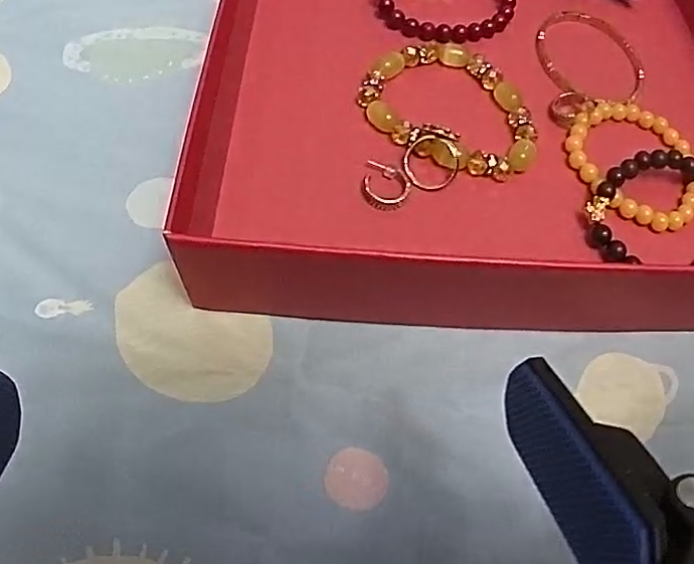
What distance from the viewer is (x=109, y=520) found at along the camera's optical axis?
0.168m

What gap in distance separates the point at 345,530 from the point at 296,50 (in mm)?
192

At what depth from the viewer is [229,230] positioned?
21.3 cm

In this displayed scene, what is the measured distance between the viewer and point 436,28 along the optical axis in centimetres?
25.9

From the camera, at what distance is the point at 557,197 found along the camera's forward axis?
0.229 meters

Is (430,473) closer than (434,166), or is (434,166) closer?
(430,473)

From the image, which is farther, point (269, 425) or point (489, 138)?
point (489, 138)

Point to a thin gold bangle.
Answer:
[588, 59]

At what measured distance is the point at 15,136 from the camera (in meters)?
0.226

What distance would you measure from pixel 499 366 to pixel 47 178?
180mm

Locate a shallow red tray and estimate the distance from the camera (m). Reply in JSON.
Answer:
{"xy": [498, 286], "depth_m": 0.172}

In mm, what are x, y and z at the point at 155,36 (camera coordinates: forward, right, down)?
(255, -86, -111)

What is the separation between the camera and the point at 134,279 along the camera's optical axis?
0.203 metres

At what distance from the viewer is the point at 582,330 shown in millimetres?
203

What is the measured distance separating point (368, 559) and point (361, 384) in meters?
0.055

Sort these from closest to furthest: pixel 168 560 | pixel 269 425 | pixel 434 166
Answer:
pixel 168 560 < pixel 269 425 < pixel 434 166

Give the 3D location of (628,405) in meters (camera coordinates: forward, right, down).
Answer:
(0.195, 0.097, 0.045)

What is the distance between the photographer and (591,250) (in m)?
0.220

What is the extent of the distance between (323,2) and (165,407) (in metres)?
0.195
